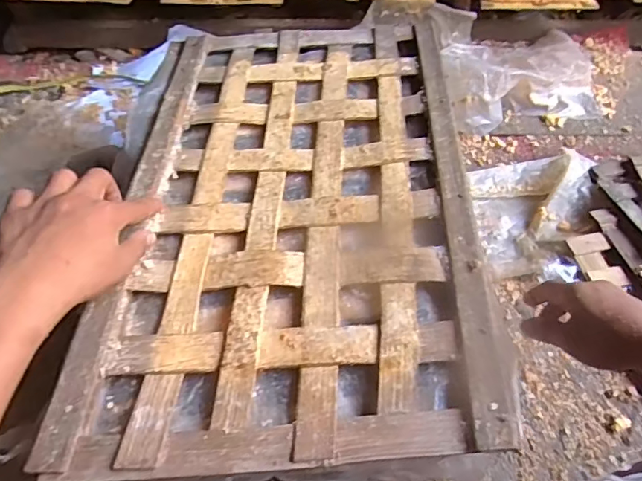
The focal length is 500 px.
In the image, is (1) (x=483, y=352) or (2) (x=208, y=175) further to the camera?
(2) (x=208, y=175)

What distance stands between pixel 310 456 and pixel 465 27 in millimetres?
891

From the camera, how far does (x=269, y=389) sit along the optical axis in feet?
1.29

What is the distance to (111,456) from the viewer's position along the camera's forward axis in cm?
37.0

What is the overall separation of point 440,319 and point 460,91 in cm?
59.5

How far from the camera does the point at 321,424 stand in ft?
1.17

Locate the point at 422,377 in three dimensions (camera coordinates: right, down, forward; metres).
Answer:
(0.077, 0.102, 0.368)

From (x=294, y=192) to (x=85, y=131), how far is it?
61.6cm

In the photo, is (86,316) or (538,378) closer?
(86,316)

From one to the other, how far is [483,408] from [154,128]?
0.44m

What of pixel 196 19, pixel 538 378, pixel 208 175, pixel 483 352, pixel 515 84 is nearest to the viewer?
pixel 483 352

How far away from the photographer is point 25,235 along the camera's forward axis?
385 millimetres

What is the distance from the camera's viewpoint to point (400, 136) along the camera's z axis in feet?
1.70

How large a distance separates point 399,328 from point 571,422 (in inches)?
12.54

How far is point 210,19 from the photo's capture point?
1073 millimetres

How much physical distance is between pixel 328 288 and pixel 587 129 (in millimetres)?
705

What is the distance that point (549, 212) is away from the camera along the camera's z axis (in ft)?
2.43

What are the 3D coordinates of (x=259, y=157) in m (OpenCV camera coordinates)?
(-0.061, -0.087, 0.532)

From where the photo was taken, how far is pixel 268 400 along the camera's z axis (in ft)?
1.28

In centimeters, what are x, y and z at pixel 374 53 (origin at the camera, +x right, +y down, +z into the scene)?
(6.9, -23.6, 61.7)

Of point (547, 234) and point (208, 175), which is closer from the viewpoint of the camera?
point (208, 175)

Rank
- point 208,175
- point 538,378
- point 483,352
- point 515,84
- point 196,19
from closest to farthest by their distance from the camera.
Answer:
point 483,352 → point 208,175 → point 538,378 → point 515,84 → point 196,19

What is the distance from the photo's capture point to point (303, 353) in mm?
394
